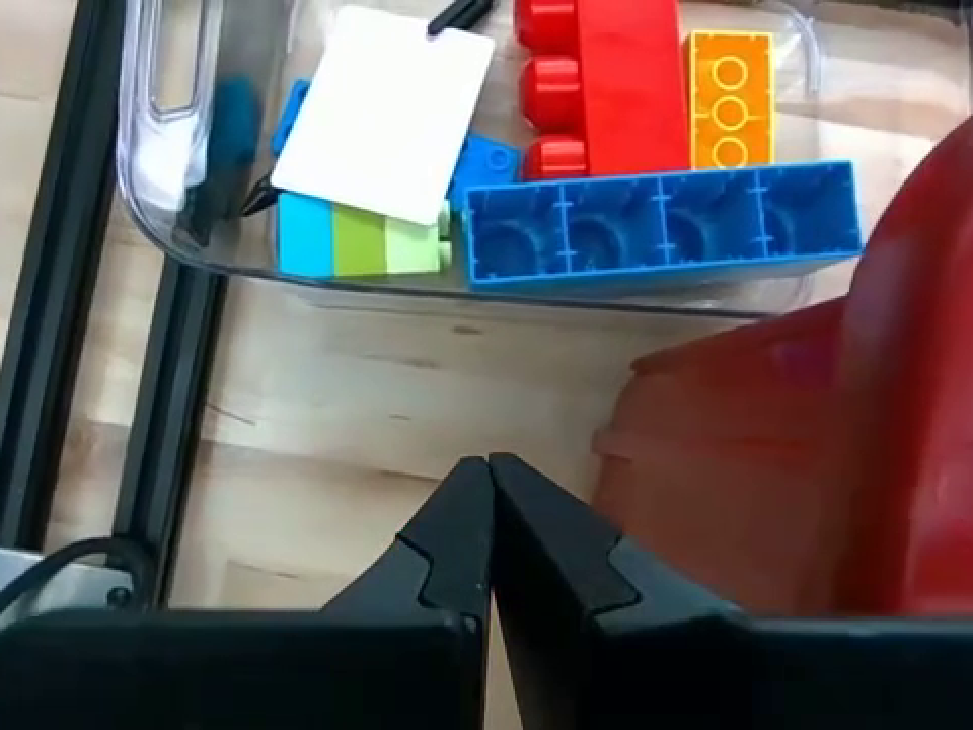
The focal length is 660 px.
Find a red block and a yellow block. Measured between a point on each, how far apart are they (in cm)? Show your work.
Red block: pixel (605, 110), depth: about 23.4 cm
Yellow block: pixel (726, 53), depth: about 24.3 cm
Difference across the image: about 5.4 cm
Depth difference = 24.3 - 23.4 = 0.9 cm
Distance = sqrt(difference across the image^2 + depth difference^2) = sqrt(5.4^2 + 0.9^2) = 5.5 cm
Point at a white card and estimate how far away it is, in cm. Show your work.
Pixel: (380, 130)
Opposite edges: (312, 89), (463, 139)
Span in pixels = sqrt((463 - 312)^2 + (139 - 89)^2) = 159 px
Actual span: about 5.8 cm
Distance = focal length * actual span / span in pixels = 660 * 5.8 / 159 = 24.1 cm
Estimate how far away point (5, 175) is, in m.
0.276
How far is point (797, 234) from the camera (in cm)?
20.4
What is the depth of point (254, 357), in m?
0.270
